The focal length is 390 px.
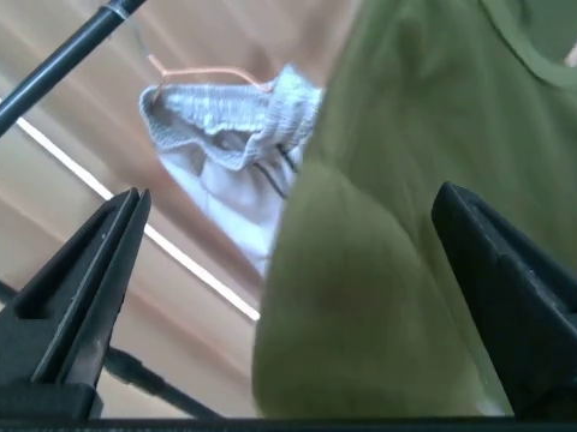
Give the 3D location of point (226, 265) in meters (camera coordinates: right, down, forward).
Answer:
(-0.122, 0.097, 0.758)

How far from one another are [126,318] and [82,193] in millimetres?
239

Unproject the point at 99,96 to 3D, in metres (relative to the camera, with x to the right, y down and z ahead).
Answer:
(-0.269, -0.171, 0.534)

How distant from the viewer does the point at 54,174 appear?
52.6cm

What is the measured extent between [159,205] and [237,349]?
351 millimetres

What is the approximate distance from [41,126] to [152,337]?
1.330ft

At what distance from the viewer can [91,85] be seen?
52.6 cm

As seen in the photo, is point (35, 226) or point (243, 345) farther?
point (243, 345)

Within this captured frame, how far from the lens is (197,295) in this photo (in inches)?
28.07

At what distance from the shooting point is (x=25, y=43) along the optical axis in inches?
18.61

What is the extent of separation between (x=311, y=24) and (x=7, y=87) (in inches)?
18.71

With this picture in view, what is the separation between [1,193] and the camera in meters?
0.497

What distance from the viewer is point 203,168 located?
1.685ft

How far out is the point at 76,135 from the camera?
531 millimetres

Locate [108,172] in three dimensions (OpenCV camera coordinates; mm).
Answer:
(-274, -68, 576)

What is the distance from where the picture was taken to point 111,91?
543mm

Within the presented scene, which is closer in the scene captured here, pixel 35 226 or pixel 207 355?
pixel 35 226

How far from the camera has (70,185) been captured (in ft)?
1.784

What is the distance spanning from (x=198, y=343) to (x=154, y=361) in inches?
3.54

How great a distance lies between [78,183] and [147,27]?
0.819 feet
